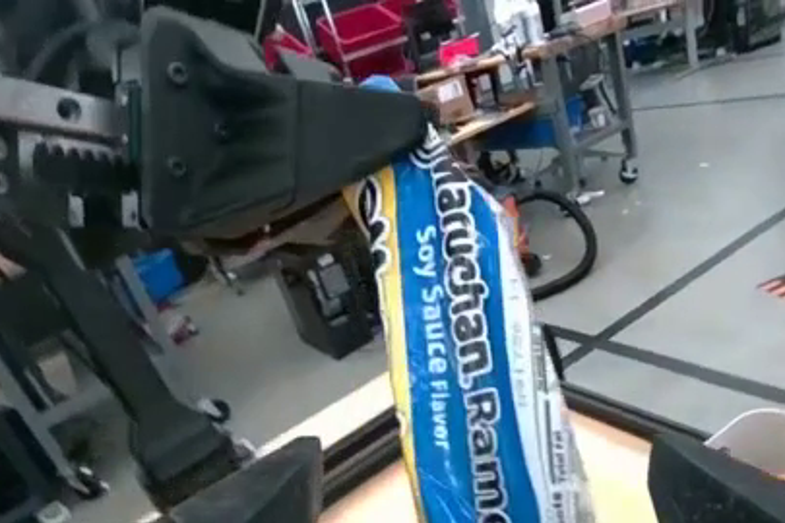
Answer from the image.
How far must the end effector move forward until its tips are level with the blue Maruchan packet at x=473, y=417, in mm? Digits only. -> 28
